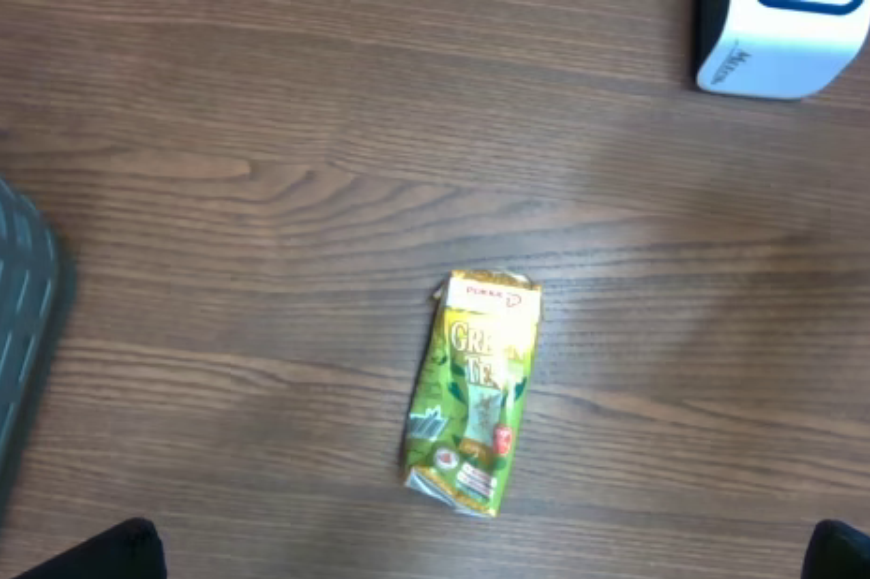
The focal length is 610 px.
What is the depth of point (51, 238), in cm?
32.5
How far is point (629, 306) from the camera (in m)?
0.397
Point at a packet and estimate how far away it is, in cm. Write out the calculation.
Pixel: (473, 383)
Opposite edges: (447, 503), (495, 272)
Size in pixels = sqrt((495 - 447)^2 + (503 - 272)^2) = 236 px
True size ≈ 13.2 cm
Distance from the camera = focal length * true size / size in pixels = 610 * 13.2 / 236 = 34.1 cm
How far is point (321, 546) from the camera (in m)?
0.367
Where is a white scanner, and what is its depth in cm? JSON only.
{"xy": [777, 45], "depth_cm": 36.5}
